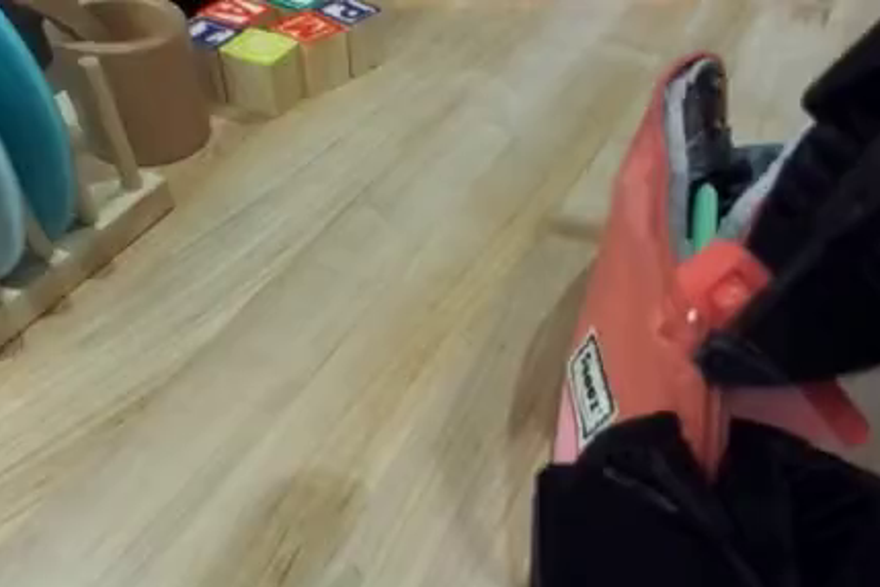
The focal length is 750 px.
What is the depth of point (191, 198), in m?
0.349
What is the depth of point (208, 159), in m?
0.371
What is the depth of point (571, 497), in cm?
14.8
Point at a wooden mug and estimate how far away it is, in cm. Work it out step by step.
Location: (144, 52)
Edge pixels: (69, 97), (194, 63)
Size in the image = sqrt((194 - 69)**2 + (97 - 63)**2) = 130 px
Actual size ~ 5.6 cm
Distance = focal length * actual size / size in the image = 750 * 5.6 / 130 = 32.3 cm
